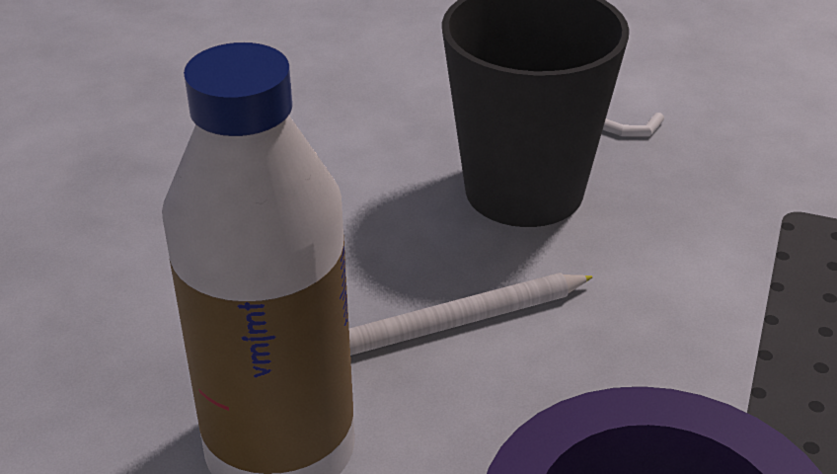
* **camera proximity the bottle at (260, 273) vs the pen at (462, 311):** the bottle
* **sensor-to-point at (574, 47) distance:** 54.2 cm
* **proximity winner the cup at (531, 114) vs the point at (513, 444):** the point at (513, 444)
* **relative depth the point at (108, 250) wrt the point at (221, 424):** 12.7 cm
* **the point at (355, 278) z distance from camera:** 51.3 cm
* **depth to the point at (233, 145):** 34.3 cm
* **depth at the point at (205, 338):** 37.8 cm
